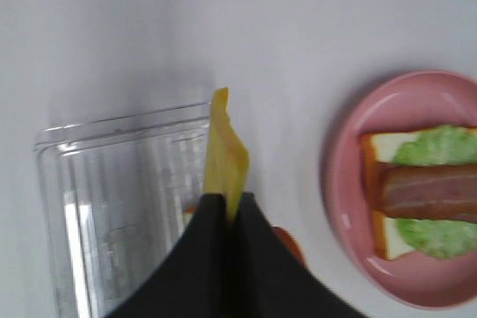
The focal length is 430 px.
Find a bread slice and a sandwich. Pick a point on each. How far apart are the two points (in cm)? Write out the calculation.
Bread slice: pixel (380, 147), depth: about 37.8 cm
Sandwich: pixel (435, 182), depth: about 38.0 cm
Difference across the image: about 5.7 cm
Depth difference = 38.0 - 37.8 = 0.2 cm
Straight-line distance = sqrt(difference across the image^2 + depth difference^2) = sqrt(5.7^2 + 0.2^2) = 5.7 cm
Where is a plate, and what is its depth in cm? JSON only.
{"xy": [428, 98], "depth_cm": 41.5}
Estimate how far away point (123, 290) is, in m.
0.34
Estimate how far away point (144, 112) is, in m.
0.36
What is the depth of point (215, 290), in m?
0.07
